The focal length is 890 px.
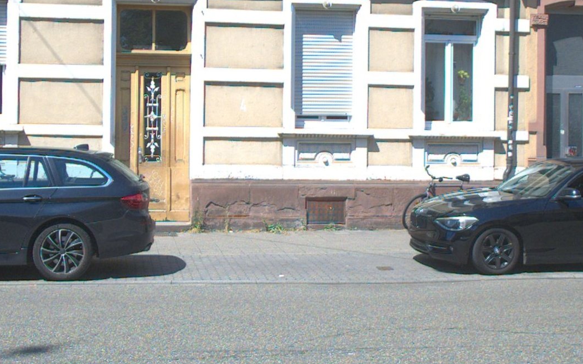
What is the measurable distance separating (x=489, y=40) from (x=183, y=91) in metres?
5.58

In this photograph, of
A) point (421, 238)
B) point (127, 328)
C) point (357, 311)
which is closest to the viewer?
point (127, 328)

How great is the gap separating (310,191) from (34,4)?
5.59 meters

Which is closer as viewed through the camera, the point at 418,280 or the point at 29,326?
the point at 29,326

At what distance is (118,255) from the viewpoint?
10.4 meters

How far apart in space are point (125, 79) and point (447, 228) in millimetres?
6534

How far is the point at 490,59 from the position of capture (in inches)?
639

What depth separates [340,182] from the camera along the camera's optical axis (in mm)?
15689

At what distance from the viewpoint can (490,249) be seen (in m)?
11.3

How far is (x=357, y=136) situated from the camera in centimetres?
1575

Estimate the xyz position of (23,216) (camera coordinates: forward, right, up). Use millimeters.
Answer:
(10151, -3068, -378)

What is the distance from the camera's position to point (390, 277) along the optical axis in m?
11.1

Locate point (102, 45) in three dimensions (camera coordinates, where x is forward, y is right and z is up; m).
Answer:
(14.93, -3.20, 2.21)

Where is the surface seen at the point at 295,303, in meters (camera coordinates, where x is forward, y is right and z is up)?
(8.92, 0.03, -1.15)

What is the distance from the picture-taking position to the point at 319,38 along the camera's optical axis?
15.8 m

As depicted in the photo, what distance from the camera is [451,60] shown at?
645 inches

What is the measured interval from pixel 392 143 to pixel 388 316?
26.5 feet

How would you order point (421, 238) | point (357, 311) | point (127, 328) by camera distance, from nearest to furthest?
1. point (127, 328)
2. point (357, 311)
3. point (421, 238)

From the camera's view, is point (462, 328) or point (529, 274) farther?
point (529, 274)

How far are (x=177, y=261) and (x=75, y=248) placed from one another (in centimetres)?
192

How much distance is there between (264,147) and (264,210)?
3.42 ft

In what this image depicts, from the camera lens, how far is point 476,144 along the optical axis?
16254 mm

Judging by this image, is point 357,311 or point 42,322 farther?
point 357,311
